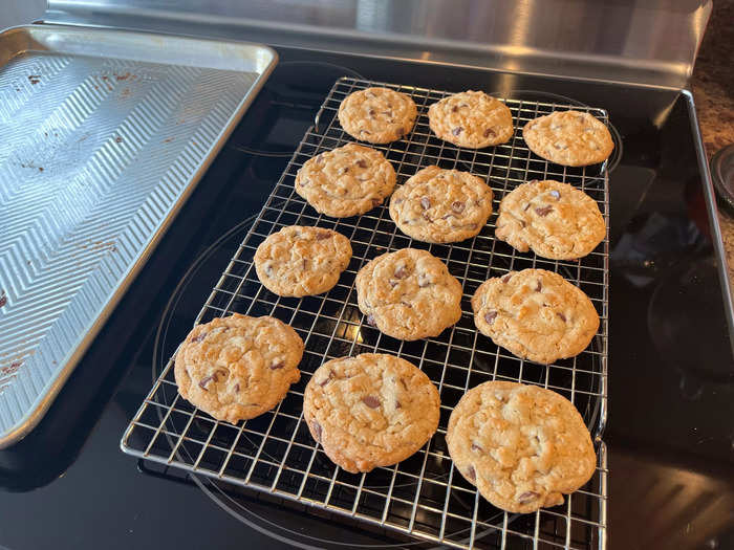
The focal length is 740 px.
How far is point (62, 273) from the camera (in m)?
0.50
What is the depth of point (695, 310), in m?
0.46
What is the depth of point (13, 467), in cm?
40.3
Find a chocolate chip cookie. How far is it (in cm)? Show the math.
Location: (520, 445)
Opposite edges: (451, 413), (590, 477)
Span in pixels = √((590 - 451)² + (477 - 413)²) = 153 px
Actual span ≈ 8.2 cm
Distance = focal length · actual span / span in pixels = 740 · 8.2 / 153 = 39.7 cm
